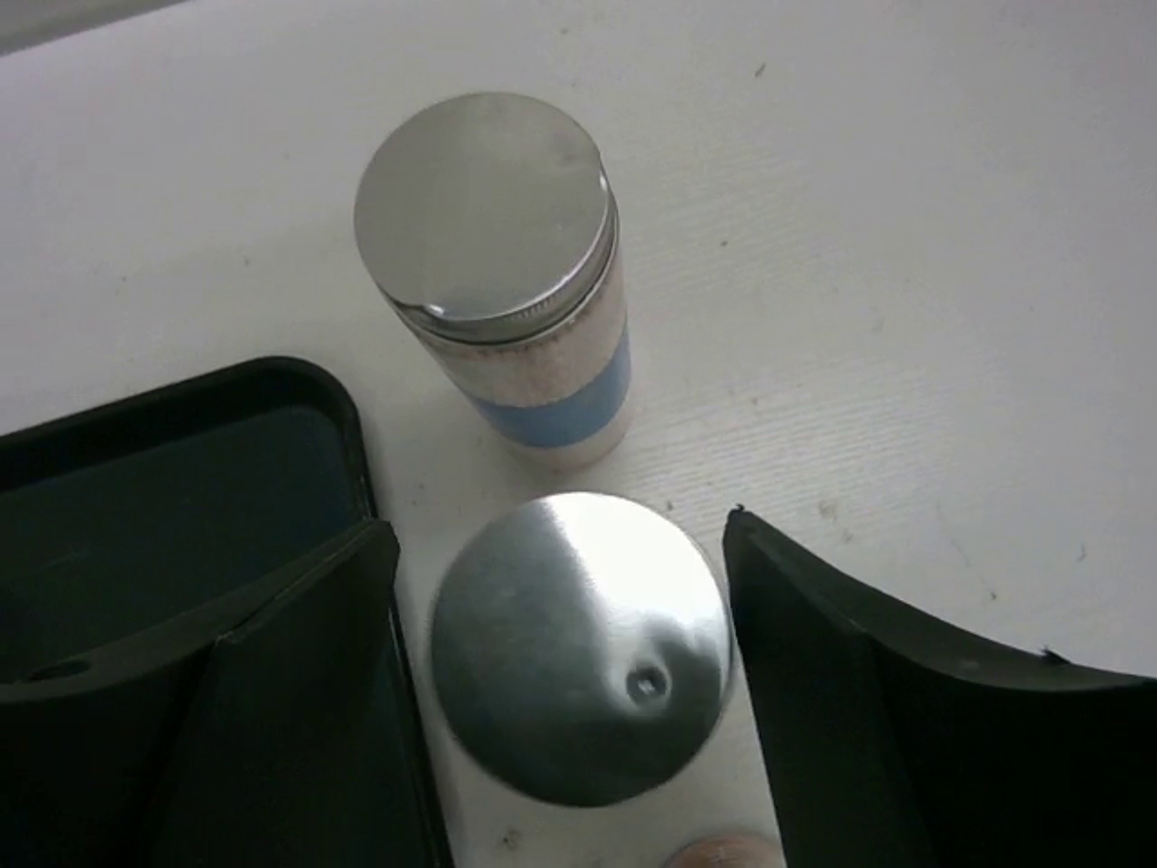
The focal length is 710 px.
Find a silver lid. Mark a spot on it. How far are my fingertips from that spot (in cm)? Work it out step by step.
Where the fingertips would meet: pixel (557, 532), depth: about 14.9 cm
Silver lid: pixel (483, 212), depth: about 15.0 cm
Forward = object depth - fingertip depth = 15.0 - 14.9 = 0.1 cm
Right of the fingertips: about -1.6 cm
Down from the fingertips: about -6.7 cm
Distance = sqrt(forward^2 + right^2 + down^2) = sqrt(0.1^2 + (-1.6)^2 + (-6.7)^2) = 6.9 cm
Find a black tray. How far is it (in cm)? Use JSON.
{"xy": [163, 507], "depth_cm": 29.8}
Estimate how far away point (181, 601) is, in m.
0.288
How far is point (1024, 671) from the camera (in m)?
0.066
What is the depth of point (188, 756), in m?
0.073
